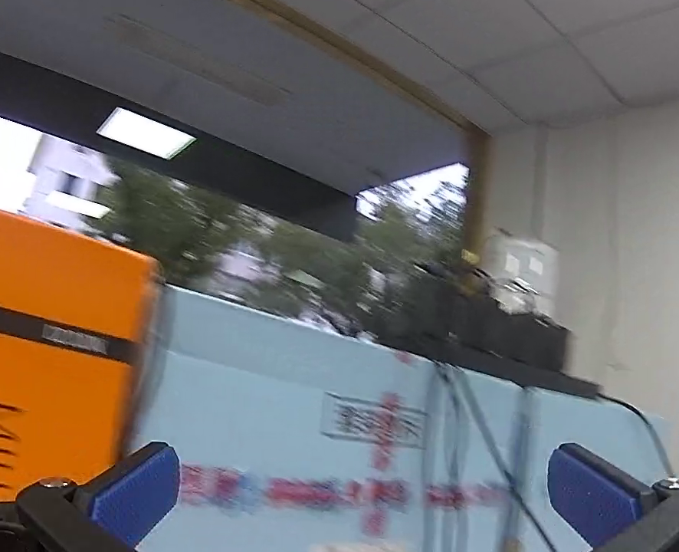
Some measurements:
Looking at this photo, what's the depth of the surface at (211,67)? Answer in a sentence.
In this image, the depth of the surface at (211,67) is roughly 3.08 m.
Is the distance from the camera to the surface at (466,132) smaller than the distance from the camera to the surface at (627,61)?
no
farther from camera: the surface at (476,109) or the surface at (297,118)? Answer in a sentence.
Of the surface at (476,109) and the surface at (297,118), the more remote from the camera is the surface at (297,118).
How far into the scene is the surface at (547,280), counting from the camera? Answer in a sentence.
Judging by eye, the surface at (547,280) is 2.33 m from the camera.
